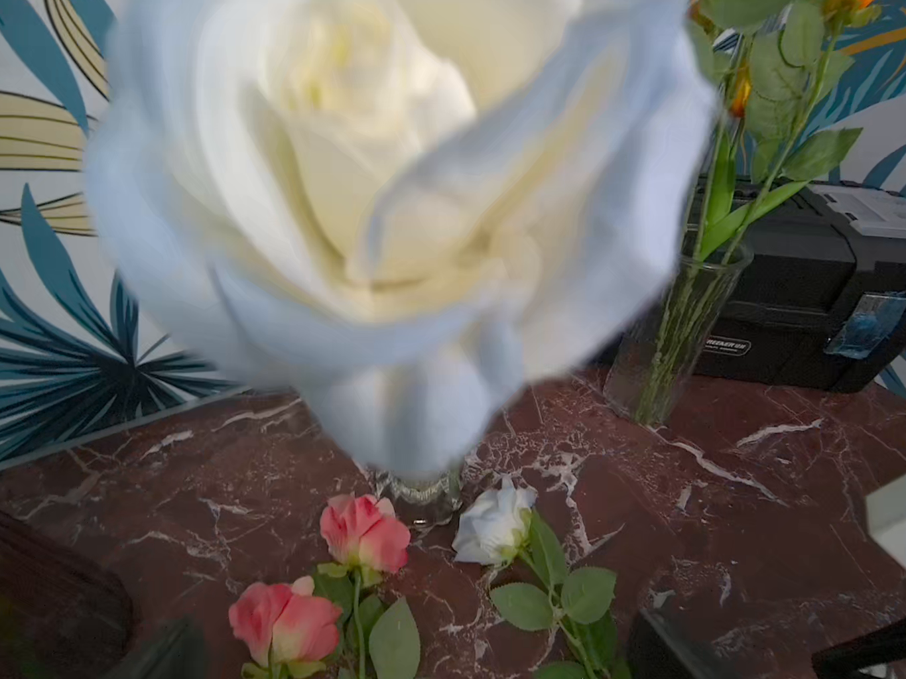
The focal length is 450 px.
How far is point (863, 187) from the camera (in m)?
0.549
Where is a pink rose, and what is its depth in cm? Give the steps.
Position in the image: (365, 536)
Edges: (320, 526), (410, 538)
Size in pixels = √((410 - 320)² + (538 - 526)²) = 91 px
Real size ≈ 7.8 cm
Depth = focal length · real size / size in pixels = 450 · 7.8 / 91 = 38.6 cm
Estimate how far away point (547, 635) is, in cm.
36.9
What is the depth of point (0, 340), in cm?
43.6
